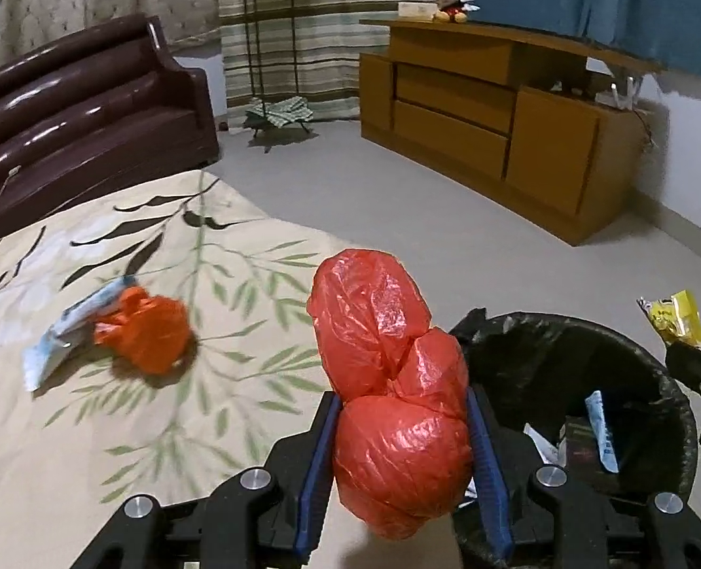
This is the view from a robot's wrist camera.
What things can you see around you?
I can see a red plastic bundle, a bin with a black liner, a bed or table cover with a leaf print, crumpled wrappers, a dark sofa, a wooden cabinet and curtains.

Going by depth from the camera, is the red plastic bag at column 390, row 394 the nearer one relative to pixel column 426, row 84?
yes

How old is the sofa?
I can't tell from the photo.

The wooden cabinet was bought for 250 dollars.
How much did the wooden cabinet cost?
The wooden cabinet cost 250 dollars.

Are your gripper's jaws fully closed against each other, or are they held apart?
They are held apart, with a red plastic bundle between them.

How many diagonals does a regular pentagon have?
A regular pentagon has five diagonals.

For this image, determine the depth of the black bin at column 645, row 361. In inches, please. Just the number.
11.2

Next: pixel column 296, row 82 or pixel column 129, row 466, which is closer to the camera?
pixel column 129, row 466

